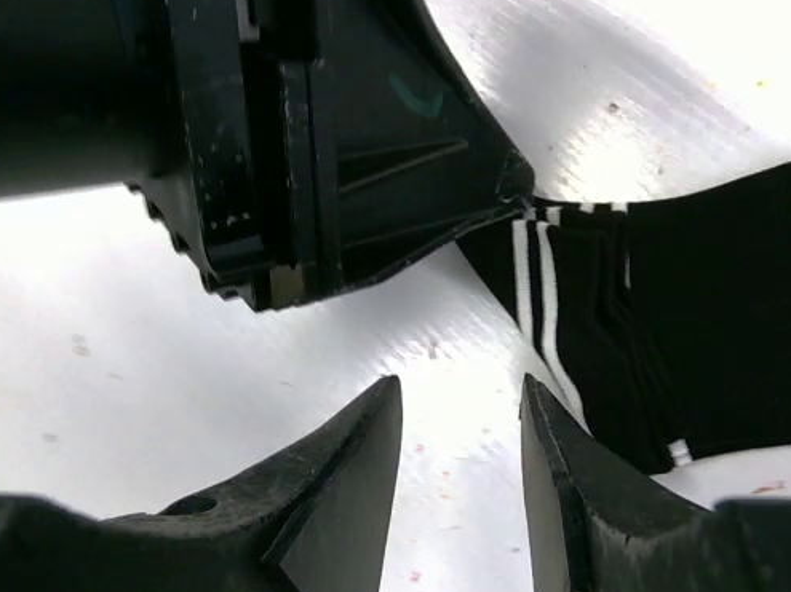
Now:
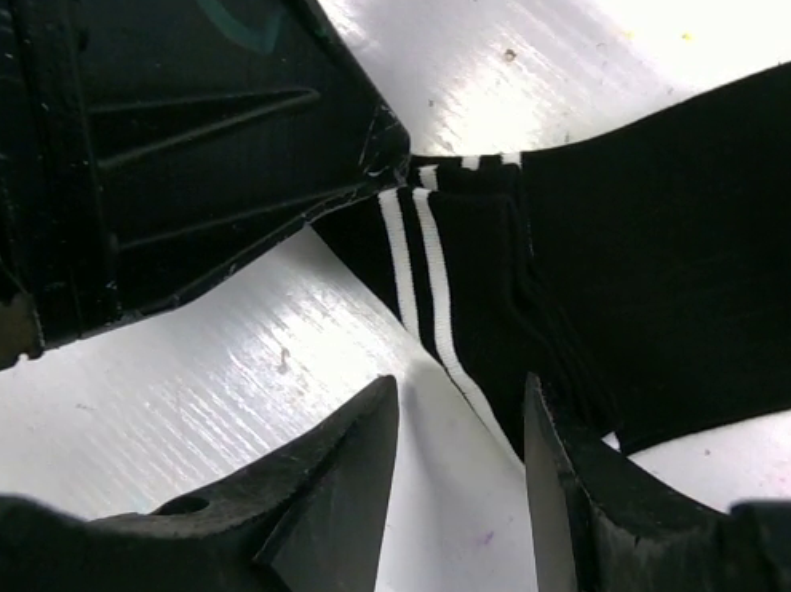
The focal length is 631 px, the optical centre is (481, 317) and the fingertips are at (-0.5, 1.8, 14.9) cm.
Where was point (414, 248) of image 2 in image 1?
[534, 269]
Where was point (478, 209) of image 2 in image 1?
[580, 241]
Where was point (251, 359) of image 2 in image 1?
[408, 348]
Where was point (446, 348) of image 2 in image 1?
[551, 352]
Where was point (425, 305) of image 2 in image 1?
[538, 316]
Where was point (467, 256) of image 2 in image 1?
[570, 279]
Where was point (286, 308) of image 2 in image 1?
[436, 310]
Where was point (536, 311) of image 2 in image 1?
[619, 329]
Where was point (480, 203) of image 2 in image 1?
[582, 236]
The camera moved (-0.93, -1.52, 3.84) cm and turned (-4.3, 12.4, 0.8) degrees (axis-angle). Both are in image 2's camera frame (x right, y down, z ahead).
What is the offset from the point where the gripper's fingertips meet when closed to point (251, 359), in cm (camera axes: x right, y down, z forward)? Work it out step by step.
In image 1: (408, 348)
Lens distortion: small
With the camera's turn undone = (408, 348) rotated by (4.3, -12.4, -0.8) degrees = (264, 303)
Shift in y = 303 - 359 = -56 px
Pixels from centre = 303 - 317 = -14 px
Depth = (focal length × move down - pixels from centre × move ahead) / shift = (631 × (-1.52) - (-14) × 3.84) / (-56) = (-959.12 - (-53.76)) / (-56) = -905.36 / (-56) = 16.2 cm
Right of the camera = (x - centre x) × depth / focal length = (251 - 481) × 16.2 / 631 = -5.9 cm
Down from the camera = (y - centre y) × depth / focal length = (359 - 317) × 16.2 / 631 = 1.1 cm
Offset = (right, down, depth) - fingertips = (-5.9, 1.1, 16.2) - (-0.5, 1.8, 14.9) = (-5.4, -0.7, 1.3) cm
Is that point where the fingertips would close? no
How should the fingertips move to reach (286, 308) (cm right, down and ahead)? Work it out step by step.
In image 1: (436, 310)
Lens distortion: small
With the camera's turn undone = (436, 310) rotated by (4.3, -12.4, -0.8) degrees = (293, 263)
Shift in y = 263 - 308 = -45 px
Pixels from centre = 263 - 317 = -54 px
Depth = (focal length × move down - pixels from centre × move ahead) / shift = (631 × (-1.52) - (-54) × 3.84) / (-45) = (-959.12 - (-207.36)) / (-45) = -751.76 / (-45) = 16.7 cm
Right of the camera = (x - centre x) × depth / focal length = (286 - 481) × 16.7 / 631 = -5.2 cm
Down from the camera = (y - centre y) × depth / focal length = (308 - 317) × 16.7 / 631 = -0.2 cm
Offset = (right, down, depth) - fingertips = (-5.2, -0.2, 16.7) - (-0.5, 1.8, 14.9) = (-4.7, -2.0, 1.8) cm
Is that point where the fingertips would close? no
